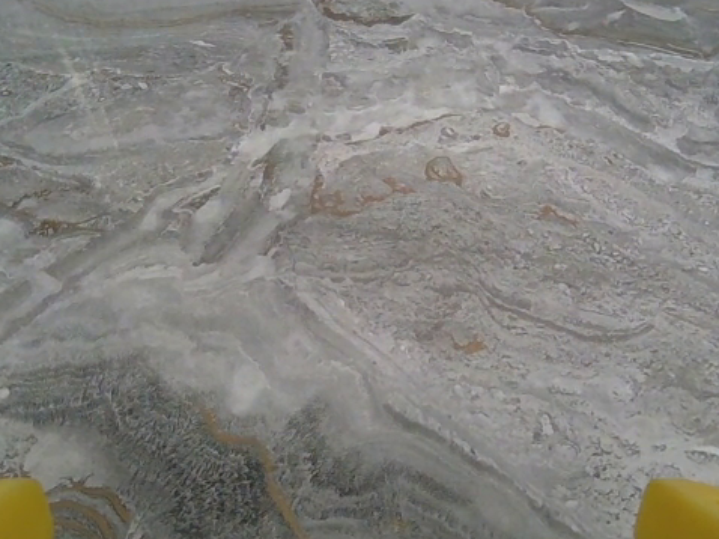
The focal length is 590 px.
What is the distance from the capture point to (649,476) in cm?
15.0

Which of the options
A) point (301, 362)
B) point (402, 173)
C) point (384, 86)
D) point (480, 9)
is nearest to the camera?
point (301, 362)

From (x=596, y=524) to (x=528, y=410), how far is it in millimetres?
31

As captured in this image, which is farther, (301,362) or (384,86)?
(384,86)

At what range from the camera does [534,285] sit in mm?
186

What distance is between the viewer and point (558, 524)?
14.1 cm

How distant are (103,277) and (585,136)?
182mm

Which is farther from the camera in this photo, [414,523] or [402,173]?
[402,173]

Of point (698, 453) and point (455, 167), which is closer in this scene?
point (698, 453)

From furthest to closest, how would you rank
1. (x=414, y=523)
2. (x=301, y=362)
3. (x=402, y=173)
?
(x=402, y=173) > (x=301, y=362) > (x=414, y=523)

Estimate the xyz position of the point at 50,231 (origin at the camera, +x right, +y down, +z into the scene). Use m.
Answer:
(-0.106, -0.013, 0.196)

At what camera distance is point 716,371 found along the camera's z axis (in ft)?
0.552

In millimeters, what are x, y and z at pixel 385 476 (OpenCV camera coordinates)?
(7, 52, 147)

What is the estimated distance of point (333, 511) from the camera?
0.141 meters

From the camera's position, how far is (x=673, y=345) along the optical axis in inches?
6.82

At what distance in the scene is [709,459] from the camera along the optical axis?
0.153m

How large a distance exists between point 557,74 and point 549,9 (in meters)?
0.054

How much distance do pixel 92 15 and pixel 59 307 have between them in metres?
0.178

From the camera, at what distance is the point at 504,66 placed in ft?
0.849

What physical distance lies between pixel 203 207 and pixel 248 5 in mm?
139

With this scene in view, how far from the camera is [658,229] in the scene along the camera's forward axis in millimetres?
201

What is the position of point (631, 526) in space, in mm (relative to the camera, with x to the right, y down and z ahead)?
(65, 61, 142)

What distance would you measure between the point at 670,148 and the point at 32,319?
9.01 inches
